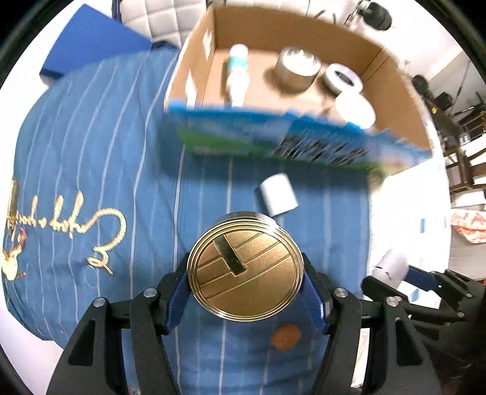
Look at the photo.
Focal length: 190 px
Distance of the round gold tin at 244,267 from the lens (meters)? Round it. 0.09 m
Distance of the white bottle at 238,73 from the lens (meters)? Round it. 0.22 m
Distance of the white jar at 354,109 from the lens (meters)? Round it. 0.22 m
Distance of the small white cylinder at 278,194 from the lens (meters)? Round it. 0.22 m
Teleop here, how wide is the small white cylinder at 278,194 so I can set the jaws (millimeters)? 38 mm
